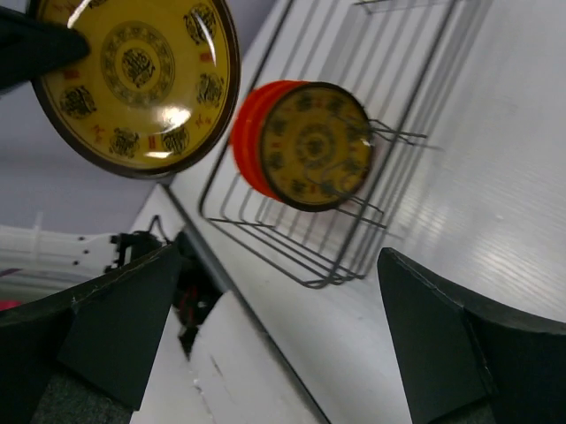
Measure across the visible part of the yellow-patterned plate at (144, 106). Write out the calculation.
True size ≈ 13.7 cm
Edges: (34, 88), (238, 88)
Size in the image = 238 - 34 = 204 px
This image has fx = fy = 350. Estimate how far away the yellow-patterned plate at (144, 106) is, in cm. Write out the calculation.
Distance = focal length × true size / size in the image = 350 × 13.7 / 204 = 23.5 cm
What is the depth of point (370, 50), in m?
0.480
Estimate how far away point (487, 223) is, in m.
0.325
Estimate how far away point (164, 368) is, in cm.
61.1
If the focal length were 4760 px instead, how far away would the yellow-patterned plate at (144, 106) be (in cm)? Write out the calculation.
Distance = focal length × true size / size in the image = 4760 × 13.7 / 204 = 319.7 cm
